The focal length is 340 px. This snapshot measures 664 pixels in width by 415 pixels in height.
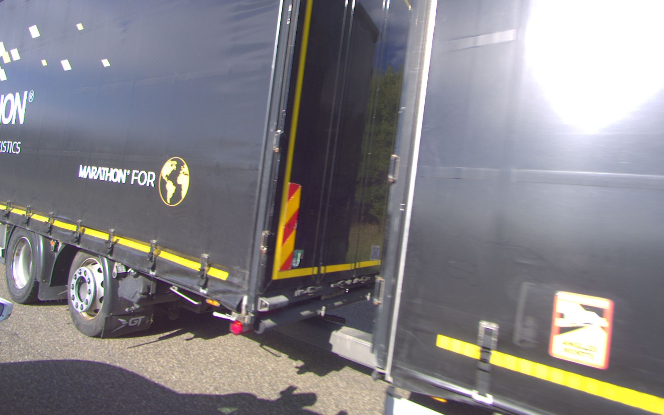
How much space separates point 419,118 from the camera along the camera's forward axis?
66.0 inches

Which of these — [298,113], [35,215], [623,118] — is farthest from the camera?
[35,215]

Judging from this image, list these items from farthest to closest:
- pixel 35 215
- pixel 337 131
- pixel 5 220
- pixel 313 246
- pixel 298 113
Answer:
pixel 5 220 → pixel 35 215 → pixel 337 131 → pixel 313 246 → pixel 298 113

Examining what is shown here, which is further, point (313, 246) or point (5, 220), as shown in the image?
point (5, 220)

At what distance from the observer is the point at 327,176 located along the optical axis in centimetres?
245

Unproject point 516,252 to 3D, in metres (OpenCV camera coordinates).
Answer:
(0.73, 0.13, 1.35)

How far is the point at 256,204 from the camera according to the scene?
2110 mm

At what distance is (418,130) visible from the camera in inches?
65.0

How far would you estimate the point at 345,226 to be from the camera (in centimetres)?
274

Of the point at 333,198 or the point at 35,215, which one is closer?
the point at 333,198

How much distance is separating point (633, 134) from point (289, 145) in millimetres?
1479

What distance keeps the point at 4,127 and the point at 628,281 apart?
630cm

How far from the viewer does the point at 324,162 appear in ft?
7.70

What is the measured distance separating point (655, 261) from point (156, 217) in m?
2.92

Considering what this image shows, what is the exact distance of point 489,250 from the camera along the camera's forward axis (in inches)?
55.9

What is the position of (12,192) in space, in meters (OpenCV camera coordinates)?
(-3.99, -0.30, 4.24)

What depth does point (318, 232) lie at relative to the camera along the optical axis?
2.38 m

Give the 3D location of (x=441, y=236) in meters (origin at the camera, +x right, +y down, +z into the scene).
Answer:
(0.48, 0.08, 1.52)

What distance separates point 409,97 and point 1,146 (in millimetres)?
5356

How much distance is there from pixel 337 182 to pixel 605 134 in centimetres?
146

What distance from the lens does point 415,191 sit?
1.62 meters

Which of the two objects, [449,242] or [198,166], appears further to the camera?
[198,166]

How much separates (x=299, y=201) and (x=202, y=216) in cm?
68
